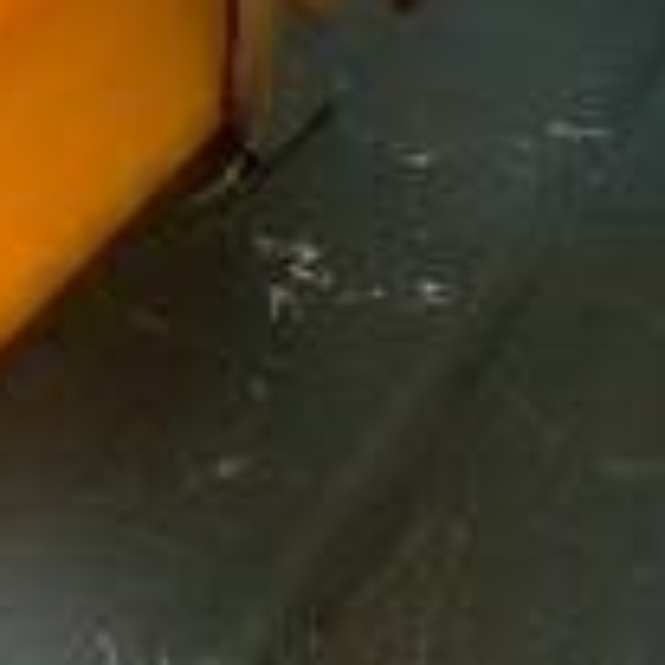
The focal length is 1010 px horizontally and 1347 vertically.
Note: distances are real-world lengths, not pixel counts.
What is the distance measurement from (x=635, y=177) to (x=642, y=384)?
0.109 feet

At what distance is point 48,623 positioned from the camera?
106 millimetres

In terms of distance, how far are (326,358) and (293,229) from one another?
0.015 metres

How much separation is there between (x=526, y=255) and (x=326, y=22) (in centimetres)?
3.6

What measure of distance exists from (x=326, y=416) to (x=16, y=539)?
1.51 inches

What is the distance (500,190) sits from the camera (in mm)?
147

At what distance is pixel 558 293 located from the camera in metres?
0.123

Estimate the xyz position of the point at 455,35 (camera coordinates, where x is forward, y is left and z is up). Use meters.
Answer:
(0.160, -0.019, 0.035)

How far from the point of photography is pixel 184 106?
5.20 inches

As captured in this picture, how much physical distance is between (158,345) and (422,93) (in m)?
0.053

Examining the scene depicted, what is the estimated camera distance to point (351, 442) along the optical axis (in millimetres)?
124

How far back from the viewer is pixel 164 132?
0.429 ft

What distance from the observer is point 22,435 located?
0.114 metres

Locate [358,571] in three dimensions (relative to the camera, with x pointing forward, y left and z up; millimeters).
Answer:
(117, -2, -20)

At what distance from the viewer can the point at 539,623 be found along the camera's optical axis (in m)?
0.092

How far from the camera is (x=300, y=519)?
11.8 cm

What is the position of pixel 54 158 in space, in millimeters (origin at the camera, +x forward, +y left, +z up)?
(115, 33, 15)

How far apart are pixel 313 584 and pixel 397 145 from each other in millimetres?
53
